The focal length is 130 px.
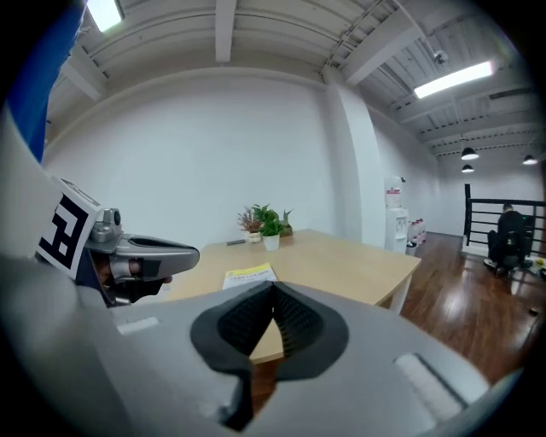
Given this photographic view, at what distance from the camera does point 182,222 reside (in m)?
1.01

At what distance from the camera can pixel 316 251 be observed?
2.266ft

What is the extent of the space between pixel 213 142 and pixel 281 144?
659 mm

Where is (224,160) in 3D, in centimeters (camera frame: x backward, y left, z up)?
(-107.7, 44.9, 52.4)

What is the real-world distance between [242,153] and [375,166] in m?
1.54

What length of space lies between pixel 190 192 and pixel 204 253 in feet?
1.91

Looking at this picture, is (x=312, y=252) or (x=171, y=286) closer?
(x=312, y=252)

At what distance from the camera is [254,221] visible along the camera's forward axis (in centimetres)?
96.6

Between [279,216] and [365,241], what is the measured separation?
3.389ft

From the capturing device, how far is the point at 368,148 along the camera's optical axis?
1.23m

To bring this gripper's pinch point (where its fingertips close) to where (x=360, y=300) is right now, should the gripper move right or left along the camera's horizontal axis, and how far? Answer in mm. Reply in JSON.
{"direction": "right", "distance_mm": 244}

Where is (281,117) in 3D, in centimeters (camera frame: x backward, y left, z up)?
(-118.3, -7.9, 109.2)

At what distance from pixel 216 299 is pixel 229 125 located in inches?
56.40

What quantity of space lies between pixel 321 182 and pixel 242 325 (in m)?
1.47

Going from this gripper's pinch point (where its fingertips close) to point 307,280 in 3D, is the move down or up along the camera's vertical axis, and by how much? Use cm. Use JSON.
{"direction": "down", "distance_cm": 16.9}

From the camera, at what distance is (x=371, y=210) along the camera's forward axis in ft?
4.15

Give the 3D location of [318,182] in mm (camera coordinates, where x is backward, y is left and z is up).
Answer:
(-1340, -491, 394)

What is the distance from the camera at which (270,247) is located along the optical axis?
0.78m

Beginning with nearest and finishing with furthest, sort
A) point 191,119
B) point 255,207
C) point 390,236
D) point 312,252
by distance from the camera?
point 312,252 → point 255,207 → point 191,119 → point 390,236

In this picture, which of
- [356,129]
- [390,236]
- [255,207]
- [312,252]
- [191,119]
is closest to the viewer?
[312,252]

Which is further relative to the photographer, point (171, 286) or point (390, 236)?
point (390, 236)

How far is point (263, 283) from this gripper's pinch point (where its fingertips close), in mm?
5

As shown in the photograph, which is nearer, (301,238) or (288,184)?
(301,238)

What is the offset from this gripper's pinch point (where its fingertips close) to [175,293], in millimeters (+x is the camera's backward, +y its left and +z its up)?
(-262, 360, -227)

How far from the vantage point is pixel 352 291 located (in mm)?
319

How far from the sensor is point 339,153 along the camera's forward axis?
4.484ft

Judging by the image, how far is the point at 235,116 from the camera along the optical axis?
3.484ft
